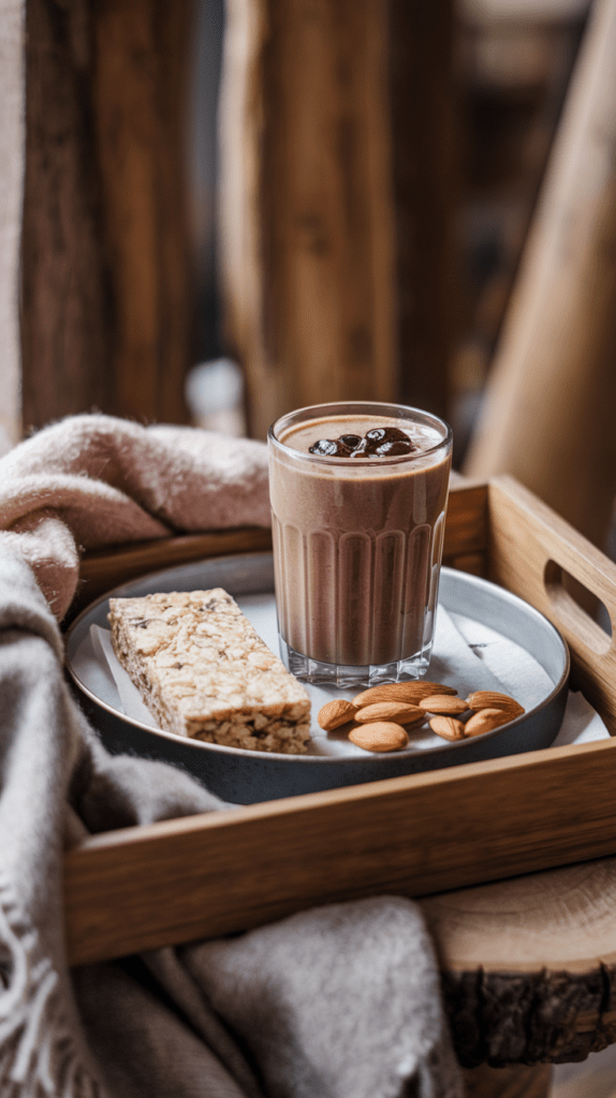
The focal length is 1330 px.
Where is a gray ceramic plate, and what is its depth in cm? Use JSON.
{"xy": [326, 750], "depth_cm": 55.9}
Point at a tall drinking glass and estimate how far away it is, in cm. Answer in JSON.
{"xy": [358, 538], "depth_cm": 58.5}
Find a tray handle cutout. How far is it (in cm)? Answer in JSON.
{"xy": [578, 607], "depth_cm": 64.8}
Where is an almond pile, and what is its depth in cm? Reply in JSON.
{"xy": [416, 707], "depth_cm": 57.5}
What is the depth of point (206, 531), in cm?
71.9
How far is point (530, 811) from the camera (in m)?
0.517
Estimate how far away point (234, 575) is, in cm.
69.9
